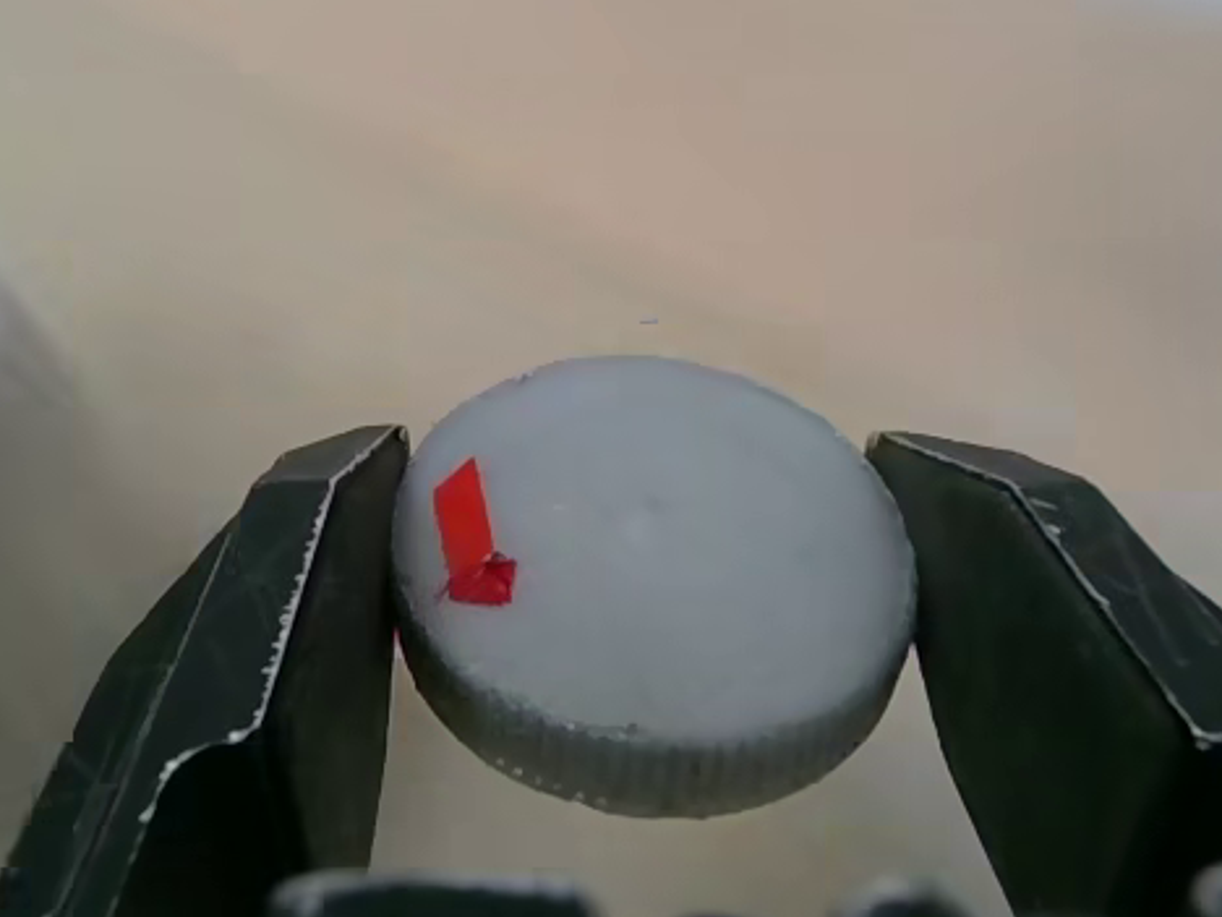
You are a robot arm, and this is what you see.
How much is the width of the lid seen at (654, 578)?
4.3 cm
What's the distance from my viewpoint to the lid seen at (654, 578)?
8.2 cm
